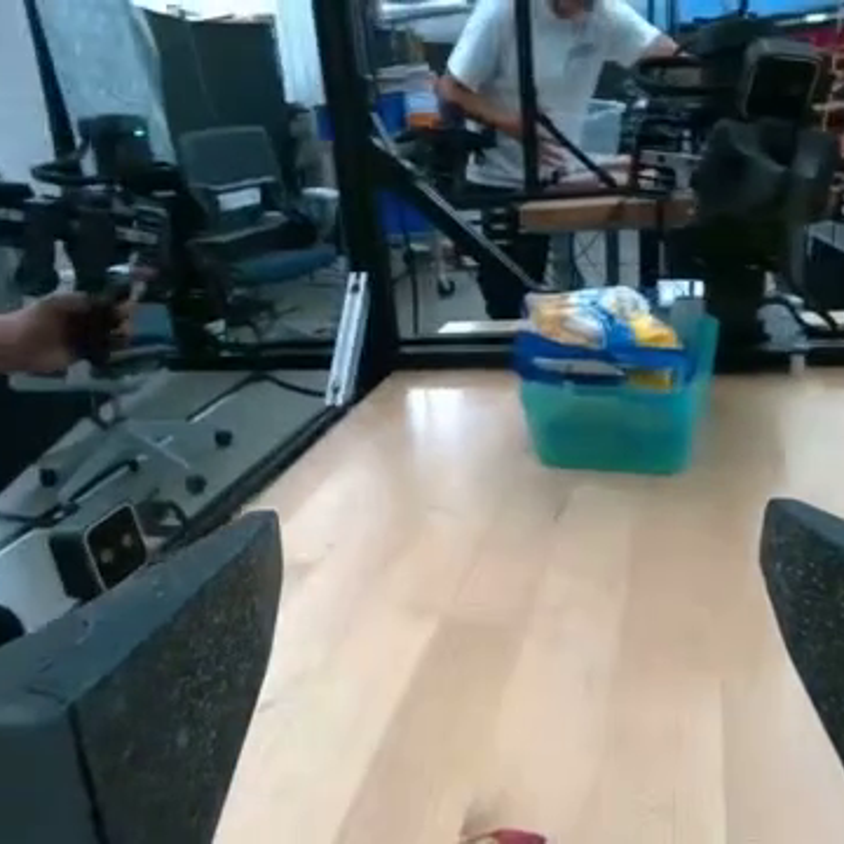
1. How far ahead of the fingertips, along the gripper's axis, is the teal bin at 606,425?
410 mm
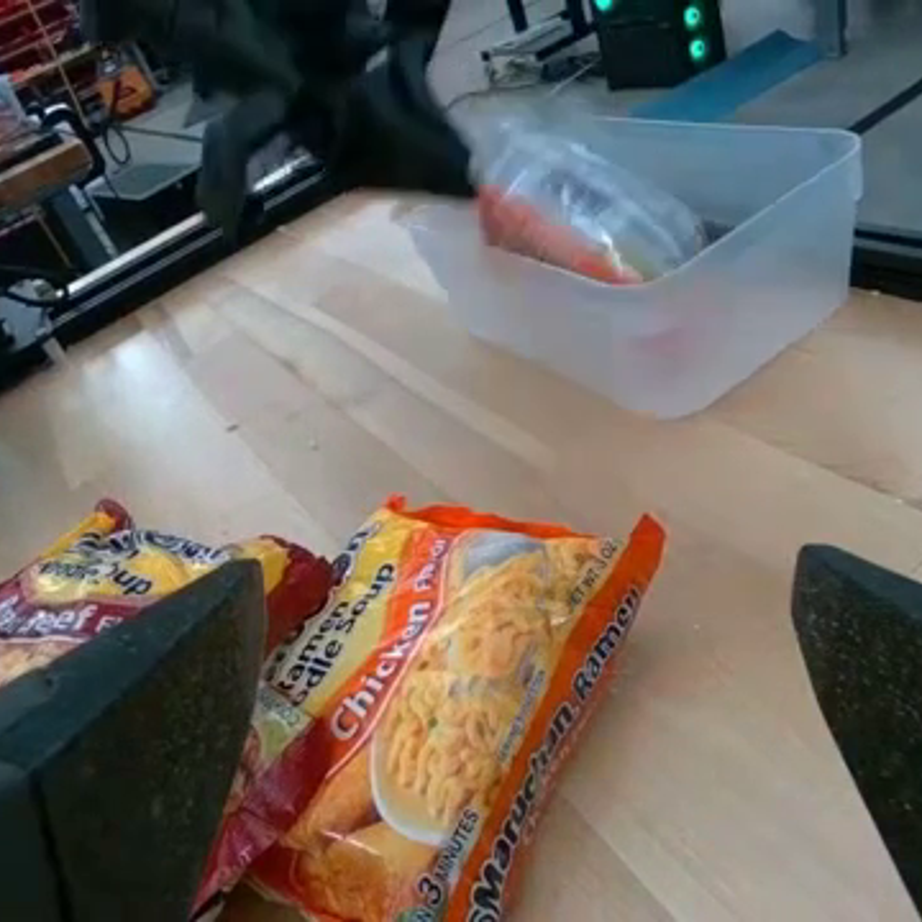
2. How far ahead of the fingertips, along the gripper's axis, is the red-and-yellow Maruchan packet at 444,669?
87 mm
